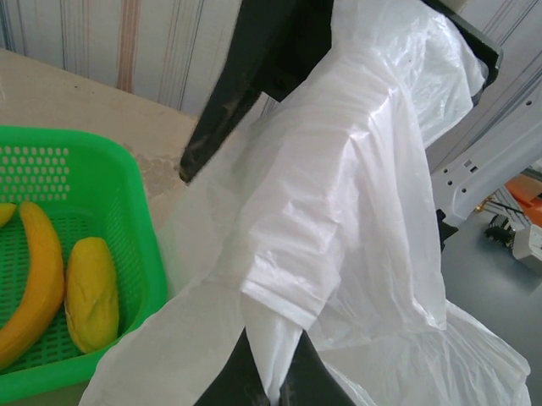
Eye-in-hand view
**Question:** What's the depth of the point at 114,295 in this frame?
**Answer:** 0.308 metres

**Question:** distance from camera to the point at 160,30?
**Answer:** 0.605 metres

**Question:** How far into the scene is the point at 455,182, counting from the camera?
**Answer:** 0.393 metres

